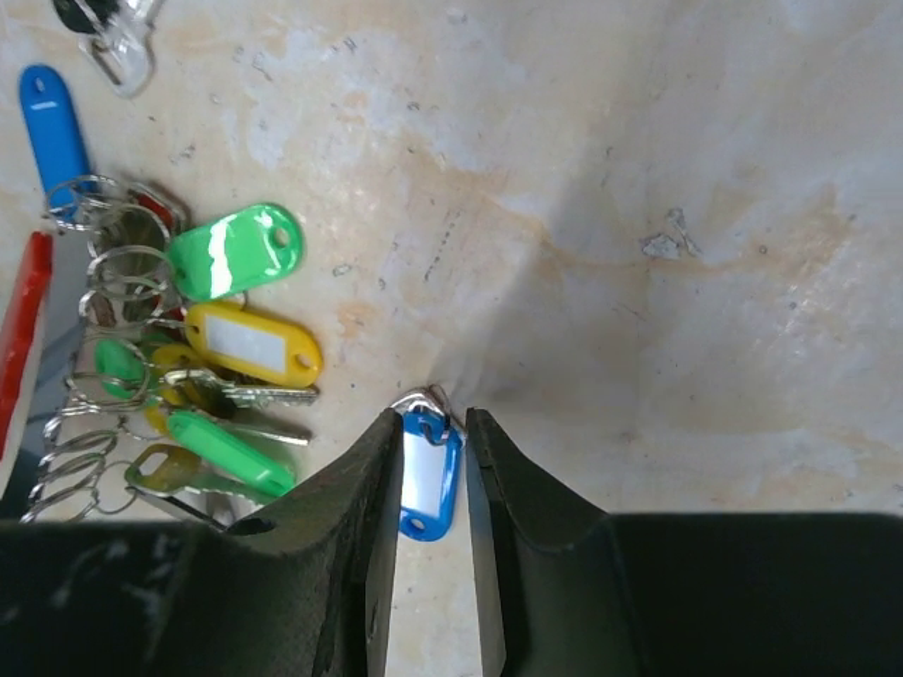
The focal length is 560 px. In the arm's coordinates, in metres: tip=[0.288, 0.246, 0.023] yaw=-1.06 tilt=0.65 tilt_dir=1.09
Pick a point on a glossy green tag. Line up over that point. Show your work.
Glossy green tag: pixel (249, 247)
Going straight down, the gripper lands at: (454, 399)
Error right in the picture ≈ -0.064 m
Error up in the picture ≈ 0.041 m
Picture right, in the arm's axes = (cos(yaw), sin(yaw)) = (cos(-1.06), sin(-1.06)) = (0.489, -0.872)
Picture up, in the arm's axes = (-sin(yaw), cos(yaw)) = (0.872, 0.489)
Move = error right · picture right + error up · picture up = -0.064 · (0.489, -0.872) + 0.041 · (0.872, 0.489) = (0.004, 0.076) m
Goal = tip + move = (0.288, 0.246) + (0.004, 0.076) = (0.292, 0.322) m
Distance to move = √(0.004² + 0.076²) = 0.076 m
Lined up before moving (within 0.02 m)? 0.076 ≥ 0.02, so no
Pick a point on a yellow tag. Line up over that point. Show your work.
Yellow tag: pixel (274, 351)
Going straight down, the gripper lands at: (454, 399)
Error right in the picture ≈ -0.060 m
Error up in the picture ≈ 0.007 m
Picture right, in the arm's axes = (cos(yaw), sin(yaw)) = (cos(-1.06), sin(-1.06)) = (0.489, -0.872)
Picture up, in the arm's axes = (-sin(yaw), cos(yaw)) = (0.872, 0.489)
Move = error right · picture right + error up · picture up = -0.060 · (0.489, -0.872) + 0.007 · (0.872, 0.489) = (-0.023, 0.056) m
Goal = tip + move = (0.288, 0.246) + (-0.023, 0.056) = (0.265, 0.302) m
Distance to move = √((-0.023)² + 0.056²) = 0.061 m
Lined up before moving (within 0.02 m)? 0.061 ≥ 0.02, so no
